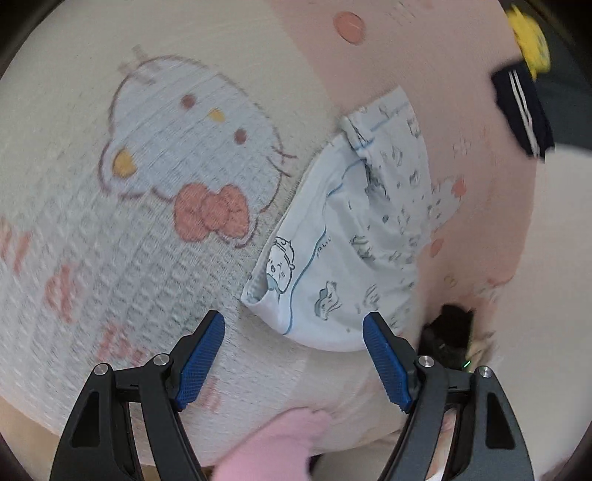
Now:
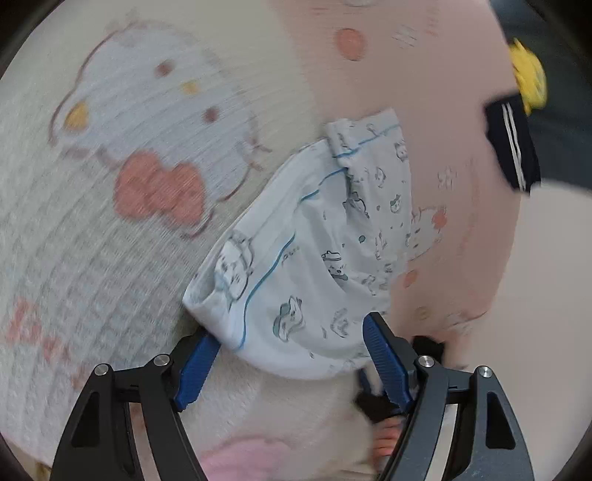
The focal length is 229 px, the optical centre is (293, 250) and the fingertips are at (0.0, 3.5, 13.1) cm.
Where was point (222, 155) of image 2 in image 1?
[257, 171]
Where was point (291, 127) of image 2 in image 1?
[310, 128]
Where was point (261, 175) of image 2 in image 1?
[292, 180]
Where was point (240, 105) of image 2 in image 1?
[262, 120]
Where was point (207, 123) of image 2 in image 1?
[239, 144]
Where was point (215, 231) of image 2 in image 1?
[262, 237]
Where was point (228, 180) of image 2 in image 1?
[266, 191]
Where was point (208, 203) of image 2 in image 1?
[253, 215]
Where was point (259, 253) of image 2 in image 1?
[298, 251]
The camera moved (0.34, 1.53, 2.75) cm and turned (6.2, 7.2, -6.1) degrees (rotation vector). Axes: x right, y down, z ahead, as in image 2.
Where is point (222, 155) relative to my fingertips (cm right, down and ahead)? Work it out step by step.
Same point in image 1: (257, 171)
Lens distortion: too large to triangulate
Depth ≈ 12.6 cm
Right of the camera ≈ -4.3 cm
Down from the camera ≈ -5.7 cm
Offset = (right, down, depth) - fingertips = (-4.3, -5.7, 12.6) - (0.0, 3.5, 13.1) = (-4.3, -9.2, -0.5) cm
Between the fingers? no
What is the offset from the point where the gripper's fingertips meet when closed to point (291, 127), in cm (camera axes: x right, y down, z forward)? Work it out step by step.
Same point in image 1: (310, 128)
Lens distortion: large, but it has little effect on this depth
Without the rotation = (310, 128) rotated by (-6.2, -7.2, 6.1) degrees = (292, 159)
Shift in y = 159 - 127 = 32 px
Pixels from centre = 159 - 250 = -91 px
Depth = (focal length * move down - pixels from centre * move ahead) / shift = (229 * 1.53 - (-91) * 2.75) / 32 = (350.37 - (-250.25)) / 32 = 600.62 / 32 = 18.8 cm
Right of the camera ≈ -0.2 cm
Down from the camera ≈ -11.2 cm
Offset = (right, down, depth) - fingertips = (-0.2, -11.2, 18.8) - (0.0, 3.5, 13.1) = (-0.2, -14.7, 5.7) cm
Between the fingers? no
